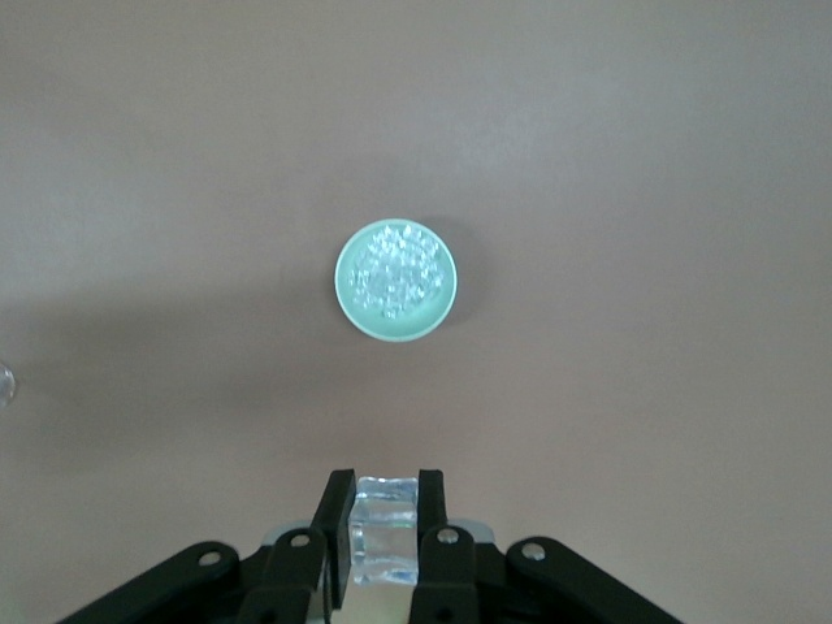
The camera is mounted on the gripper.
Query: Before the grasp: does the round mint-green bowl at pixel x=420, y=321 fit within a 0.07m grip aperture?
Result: no
